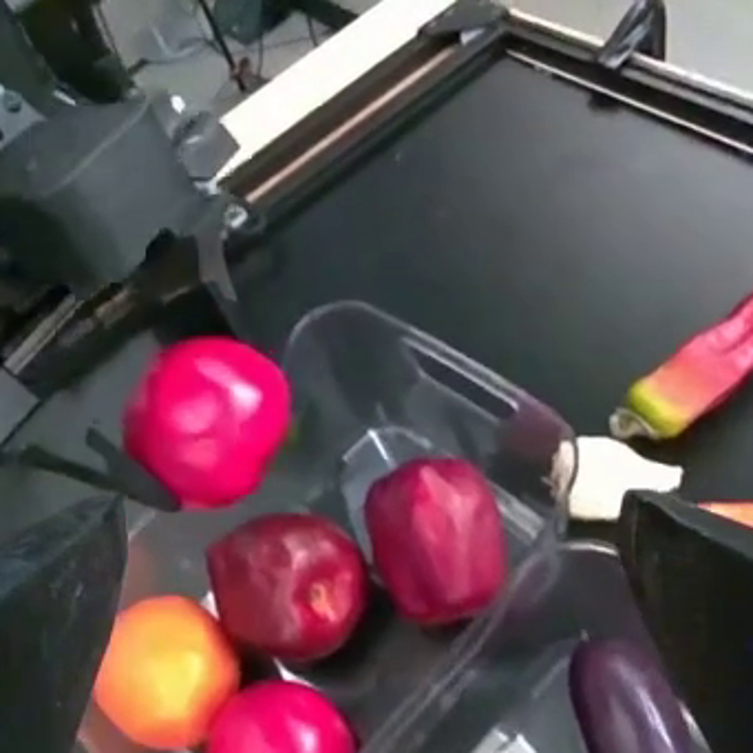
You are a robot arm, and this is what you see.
how to center the jaws on the orange? left or right, up or down, how much
left: 85 millimeters / down: 189 millimeters
Is the gripper going to be short of the purple eggplant at (x=621, y=694) even after moving 80 millimeters in the direction it points?
yes
What lateral and vertical jog brings the TCP onto the line toward the purple eggplant at (x=621, y=694)?
right: 117 millimeters / down: 168 millimeters
Along the approach axis only, how far from the fingertips to the orange?
183 millimeters
